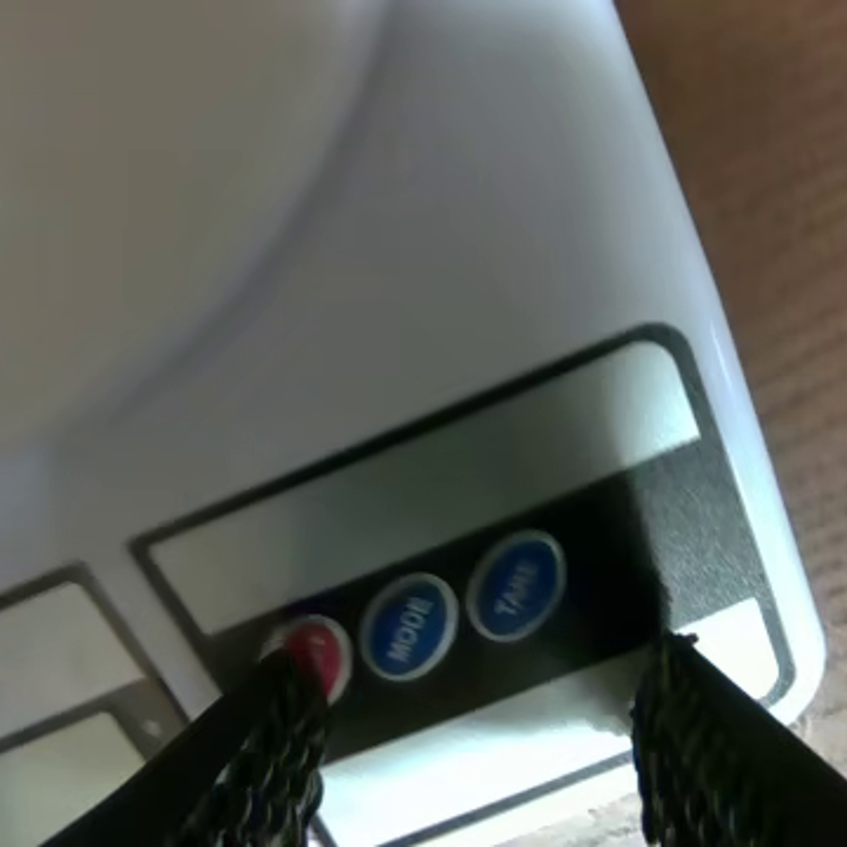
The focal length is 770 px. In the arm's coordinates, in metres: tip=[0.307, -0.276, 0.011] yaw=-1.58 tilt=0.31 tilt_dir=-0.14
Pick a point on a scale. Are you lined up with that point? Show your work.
Scale: pixel (372, 471)
Going straight down, the gripper lands at: (472, 686)
Error right in the image ~ -0.011 m
Error up in the image ~ 0.029 m
Image right, in the arm's axes = (cos(yaw), sin(yaw)) = (cos(-1.58), sin(-1.58)) = (-0.009, -1.000)
Image up, in the arm's axes = (-sin(yaw), cos(yaw)) = (1.000, -0.009)
Move = error right * image right + error up * image up = -0.011 * (-0.009, -1.000) + 0.029 * (1.000, -0.009) = (0.029, 0.011) m
Target = tip + move = (0.307, -0.276) + (0.029, 0.011) = (0.336, -0.265) m
Length of the move = sqrt(0.029**2 + 0.011**2) = 0.031 m
Lined up (within 0.02 m)? 0.031 >= 0.02, so no
